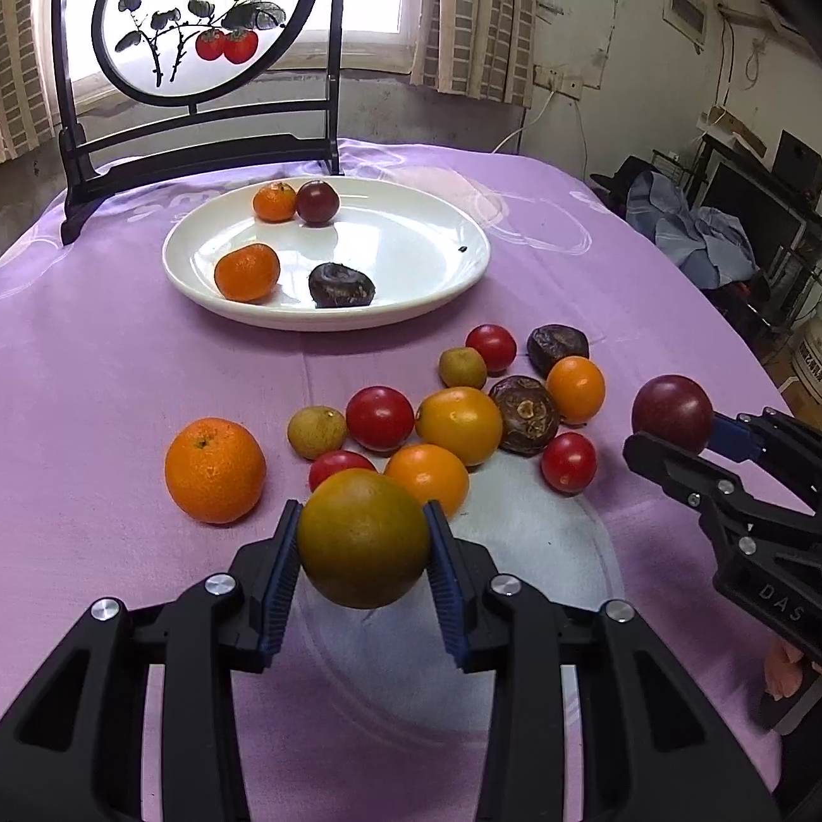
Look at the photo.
Where would you grab the purple cloth at pixel [51, 380], its right or left side, to pull it in toward the middle of the image?
right
Would an on-camera flash light the large orange at pixel [215, 472] less strongly than the greenish-orange citrus fruit at pixel [364, 538]?
yes
Which direction, right or left, would you tug the large orange at pixel [215, 472] to get it farther from the middle of the image?
left
